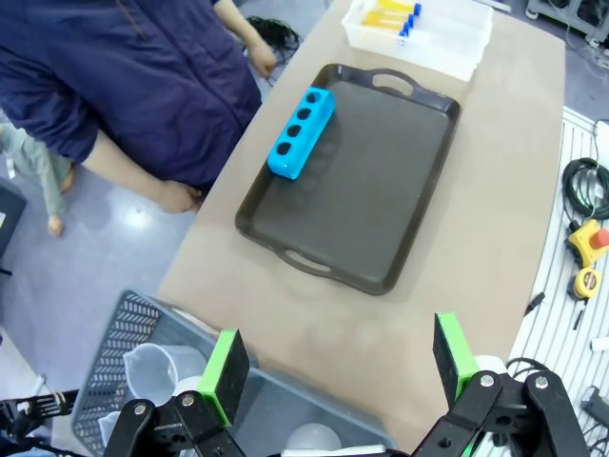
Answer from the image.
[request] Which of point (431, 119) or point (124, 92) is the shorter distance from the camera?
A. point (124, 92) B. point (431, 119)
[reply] A
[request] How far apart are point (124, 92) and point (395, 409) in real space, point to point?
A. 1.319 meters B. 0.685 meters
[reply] B
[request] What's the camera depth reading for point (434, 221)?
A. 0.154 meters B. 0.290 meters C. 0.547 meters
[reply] C
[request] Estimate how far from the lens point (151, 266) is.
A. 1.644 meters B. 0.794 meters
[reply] A
